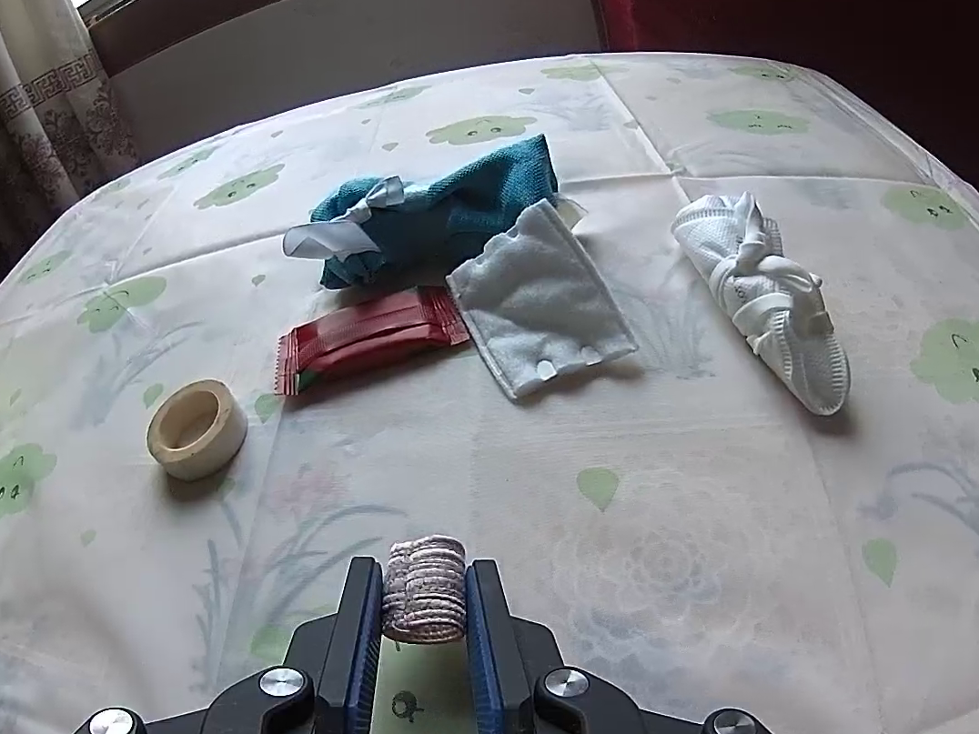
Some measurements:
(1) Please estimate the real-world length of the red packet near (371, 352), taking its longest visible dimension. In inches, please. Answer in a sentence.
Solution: Measured end to end, the red packet near (371, 352) is approximately 3 in.
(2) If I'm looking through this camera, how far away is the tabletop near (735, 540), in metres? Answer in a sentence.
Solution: The camera is separated from the tabletop near (735, 540) by 0.12 m.
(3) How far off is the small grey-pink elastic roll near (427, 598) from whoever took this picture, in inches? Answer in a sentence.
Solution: From the viewpoint of this photo, the small grey-pink elastic roll near (427, 598) is 4 in away.
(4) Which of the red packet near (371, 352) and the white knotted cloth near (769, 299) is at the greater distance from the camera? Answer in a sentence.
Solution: Of the red packet near (371, 352) and the white knotted cloth near (769, 299), the camera is farther from the red packet.
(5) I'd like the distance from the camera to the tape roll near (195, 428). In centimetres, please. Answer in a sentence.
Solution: The camera sees the tape roll near (195, 428) at a depth of 20 cm.
